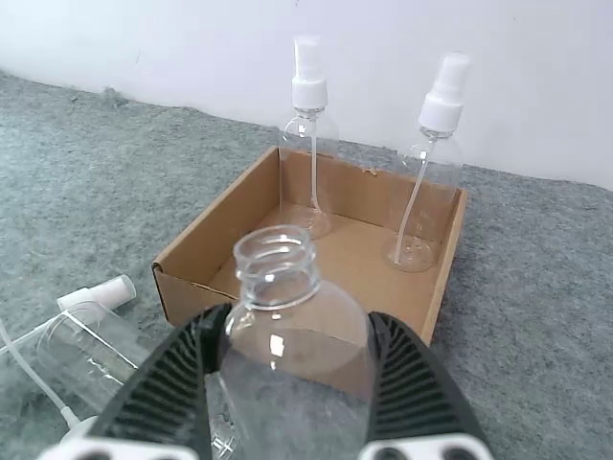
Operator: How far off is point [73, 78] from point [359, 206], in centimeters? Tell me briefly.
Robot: Measured point to point, point [359, 206] and point [73, 78] are 41.4 centimeters apart.
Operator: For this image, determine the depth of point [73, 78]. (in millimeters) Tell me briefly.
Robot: Point [73, 78] lies at roughly 532 millimeters from the camera.
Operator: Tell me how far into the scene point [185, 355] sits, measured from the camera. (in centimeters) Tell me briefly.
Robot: From the viewpoint of this photo, point [185, 355] is 10.3 centimeters away.
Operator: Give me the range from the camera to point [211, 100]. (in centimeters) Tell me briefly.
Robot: Seen from the camera, point [211, 100] lies at a depth of 48.3 centimeters.
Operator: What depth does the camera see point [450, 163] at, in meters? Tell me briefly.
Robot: Measured from the camera, point [450, 163] is 0.261 meters away.
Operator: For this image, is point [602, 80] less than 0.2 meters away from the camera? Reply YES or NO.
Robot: NO
